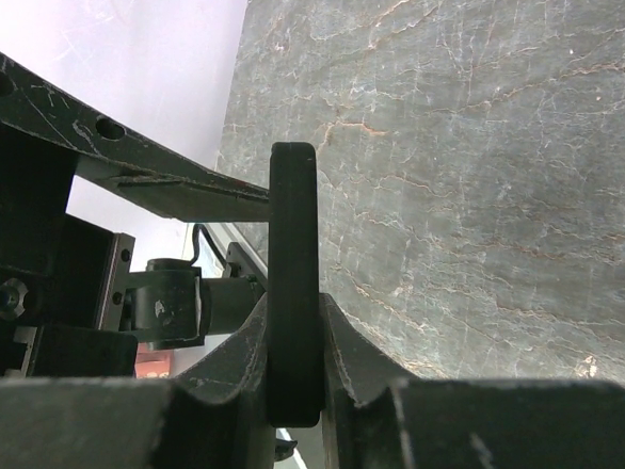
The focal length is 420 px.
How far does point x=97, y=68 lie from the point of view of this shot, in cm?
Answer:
57.2 centimeters
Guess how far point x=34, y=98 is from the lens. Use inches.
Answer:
5.1 inches
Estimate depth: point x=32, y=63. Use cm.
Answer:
53.6 centimeters
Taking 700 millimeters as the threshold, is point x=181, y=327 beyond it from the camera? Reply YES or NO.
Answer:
NO
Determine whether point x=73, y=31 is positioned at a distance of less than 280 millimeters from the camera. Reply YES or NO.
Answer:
NO
